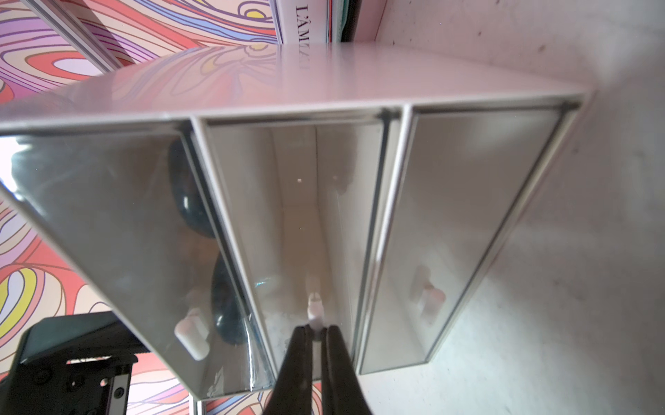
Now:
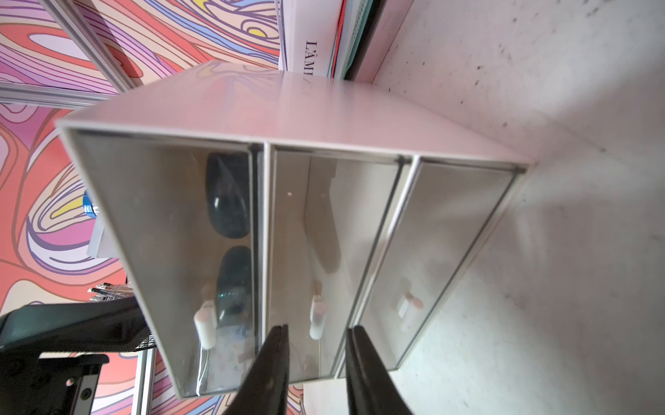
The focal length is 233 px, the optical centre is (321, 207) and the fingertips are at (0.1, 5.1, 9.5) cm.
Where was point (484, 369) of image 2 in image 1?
[529, 372]
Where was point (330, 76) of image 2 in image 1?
[327, 42]
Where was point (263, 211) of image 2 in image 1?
[218, 202]
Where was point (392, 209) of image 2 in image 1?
[387, 181]
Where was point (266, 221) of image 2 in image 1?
[225, 213]
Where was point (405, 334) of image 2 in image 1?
[431, 327]
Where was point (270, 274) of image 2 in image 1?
[251, 275]
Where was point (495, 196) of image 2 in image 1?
[535, 147]
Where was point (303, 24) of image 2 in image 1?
out of view
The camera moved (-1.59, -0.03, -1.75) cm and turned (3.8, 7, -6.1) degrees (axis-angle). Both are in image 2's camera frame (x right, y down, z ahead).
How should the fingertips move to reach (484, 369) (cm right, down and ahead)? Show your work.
Same point in image 1: (529, 372)
Lens distortion: small
Corrected for the turn = (529, 372) rotated by (-3.8, -7, 6.1) degrees = (474, 399)
Disparity in y = 399 - 369 = 30 px
Pixels from centre = 399 - 207 = 192 px
Depth = (focal length * move down - pixels from centre * move ahead) / disparity = (233 * (-0.03) - 192 * (-1.75)) / 30 = (-6.99 - (-336)) / 30 = 329.01 / 30 = 11.0 cm
Right of the camera: about 7.7 cm
Down from the camera: about 7.2 cm
From the fingertips = (right, down, depth) - fingertips = (7.7, 7.2, 11.0) - (0.1, 5.1, 9.5) = (7.6, 2.1, 1.5) cm
Between the fingers? no
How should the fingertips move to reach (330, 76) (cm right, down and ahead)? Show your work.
Same point in image 1: (327, 42)
Lens distortion: small, but non-square pixels can throw off triangulation
Estimated depth: about 25.1 cm
Right of the camera: about 0.9 cm
Down from the camera: about -13.1 cm
From the fingertips = (right, down, depth) - fingertips = (0.9, -13.1, 25.1) - (0.1, 5.1, 9.5) = (0.8, -18.2, 15.6) cm
Between the fingers? no
